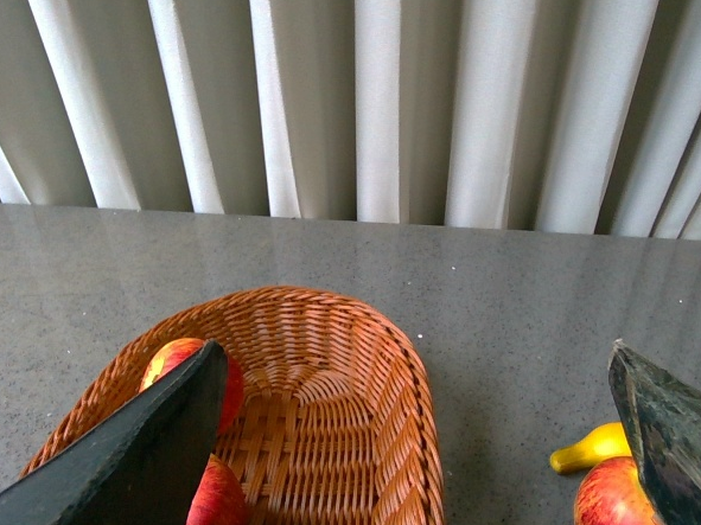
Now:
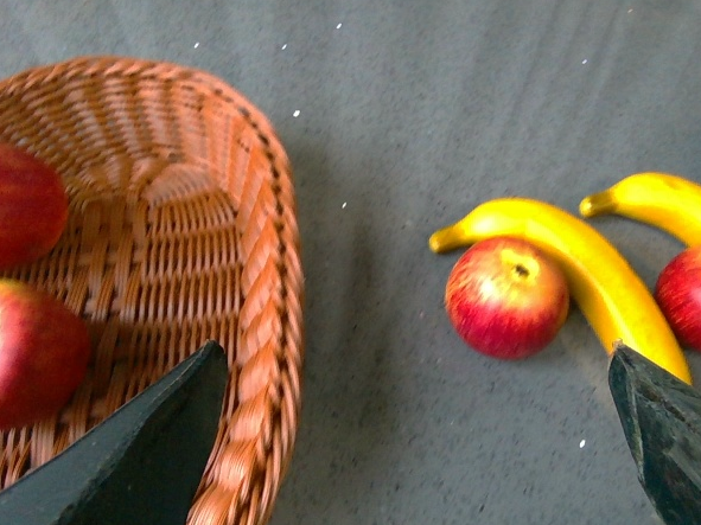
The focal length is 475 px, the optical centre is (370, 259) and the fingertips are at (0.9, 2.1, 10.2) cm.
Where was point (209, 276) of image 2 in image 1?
[347, 472]
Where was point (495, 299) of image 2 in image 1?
[630, 519]
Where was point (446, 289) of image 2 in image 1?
[574, 510]
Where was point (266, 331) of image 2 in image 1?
[407, 524]
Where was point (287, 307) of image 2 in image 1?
[430, 500]
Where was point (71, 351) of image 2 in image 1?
[239, 521]
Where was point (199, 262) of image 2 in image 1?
[339, 458]
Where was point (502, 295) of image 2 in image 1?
[637, 516]
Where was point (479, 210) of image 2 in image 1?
[599, 431]
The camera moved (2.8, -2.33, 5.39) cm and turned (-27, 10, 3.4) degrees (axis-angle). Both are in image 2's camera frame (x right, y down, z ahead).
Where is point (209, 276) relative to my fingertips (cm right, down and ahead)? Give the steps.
Match in image 1: (347, 472)
Lens distortion: small
With the camera's turn undone = (347, 472) rotated by (27, -10, -3.4) degrees = (272, 240)
Shift in x = 272 - 209 = 63 px
Pixels from centre = 272 - 370 = -98 px
Depth = (focal length * move right - pixels from centre * move ahead) / shift = (475 * 2.8 - (-98) * 5.39) / 63 = (1330 - (-528.22)) / 63 = 1858.22 / 63 = 29.5 cm
Right of the camera = (x - centre x) * depth / focal length = (209 - 370) * 29.5 / 475 = -10.0 cm
Down from the camera = (y - centre y) * depth / focal length = (276 - 259) * 29.5 / 475 = 1.1 cm
From the fingertips = (right, down, depth) - fingertips = (-10.0, 1.1, 29.5) - (0.9, 2.1, 10.2) = (-10.9, -1.0, 19.3) cm
Between the fingers? no
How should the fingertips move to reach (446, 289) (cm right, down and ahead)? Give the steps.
Match in image 1: (574, 510)
Lens distortion: small
With the camera's turn undone = (574, 510) rotated by (27, -10, -3.4) degrees = (470, 252)
Shift in y = 252 - 289 = -37 px
Pixels from centre = 252 - 259 = -7 px
Depth = (focal length * move down - pixels from centre * move ahead) / shift = (475 * (-2.33) - (-7) * 5.39) / (-37) = (-1106.75 - (-37.73)) / (-37) = -1069.02 / (-37) = 28.9 cm
Right of the camera = (x - centre x) * depth / focal length = (446 - 370) * 28.9 / 475 = 4.6 cm
Down from the camera = (y - centre y) * depth / focal length = (289 - 259) * 28.9 / 475 = 1.8 cm
From the fingertips = (right, down, depth) - fingertips = (4.6, 1.8, 28.9) - (0.9, 2.1, 10.2) = (3.7, -0.3, 18.7) cm
Between the fingers? no
